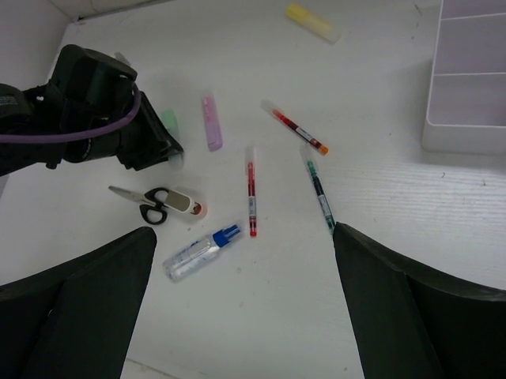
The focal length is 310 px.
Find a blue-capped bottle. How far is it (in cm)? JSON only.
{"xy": [204, 250], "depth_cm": 44.3}
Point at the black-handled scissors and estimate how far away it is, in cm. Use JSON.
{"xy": [152, 207], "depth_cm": 52.5}
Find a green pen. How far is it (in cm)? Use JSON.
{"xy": [310, 163], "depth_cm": 44.2}
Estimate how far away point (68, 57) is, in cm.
30.4
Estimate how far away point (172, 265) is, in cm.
45.4
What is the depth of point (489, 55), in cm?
34.4
